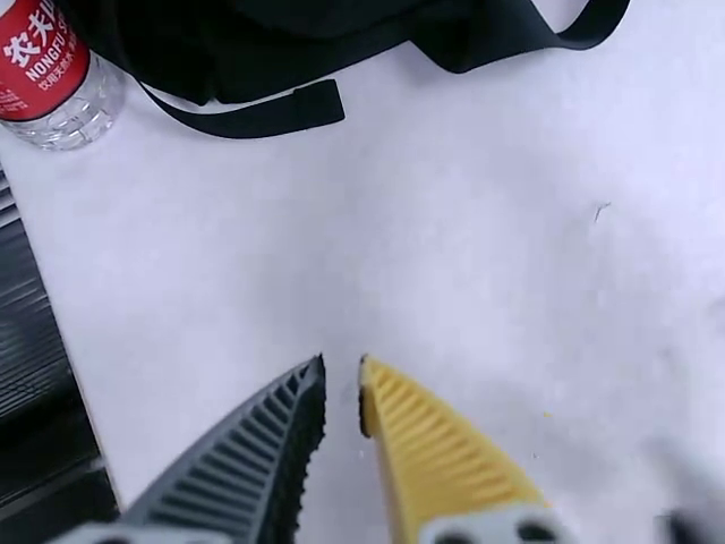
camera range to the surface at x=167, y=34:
26 cm.
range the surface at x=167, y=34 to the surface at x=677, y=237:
27 cm.
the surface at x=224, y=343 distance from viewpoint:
24 cm.
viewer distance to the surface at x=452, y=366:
24 cm.
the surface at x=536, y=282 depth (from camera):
24 cm.
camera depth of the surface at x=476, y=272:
25 cm.
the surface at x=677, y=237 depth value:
25 cm.
